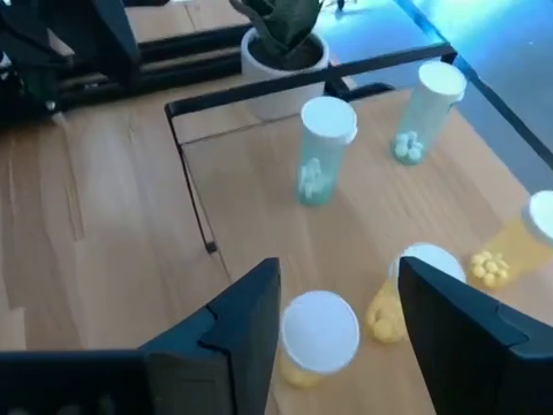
[request] If the photo were read like a map with north at the top, which of the white cap at (319, 327) or the yellow medicine bottle at (550, 229) would be further south?
[reply] the white cap
[request] Which way in the image should the yellow medicine bottle at (550, 229) be dragged so it ends up nearer the white cap at (319, 327), right or left?
[reply] left
[request] For an arm entering from the left edge of the camera's view, which of the yellow medicine bottle at (550, 229) or the white cap at (319, 327) is first in line?
[reply] the white cap
